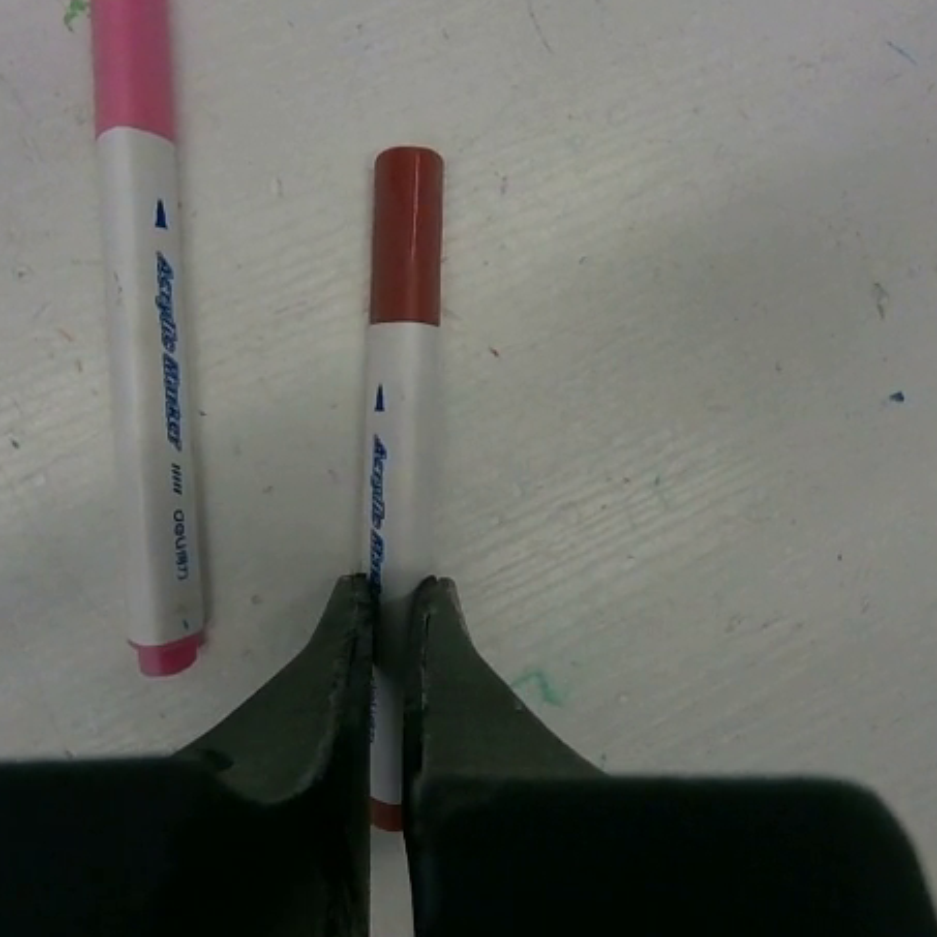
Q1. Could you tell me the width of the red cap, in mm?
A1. 12mm

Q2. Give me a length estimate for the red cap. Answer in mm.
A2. 30mm

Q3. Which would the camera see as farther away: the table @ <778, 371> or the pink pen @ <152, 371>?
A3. the table

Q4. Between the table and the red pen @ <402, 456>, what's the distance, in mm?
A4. 77mm

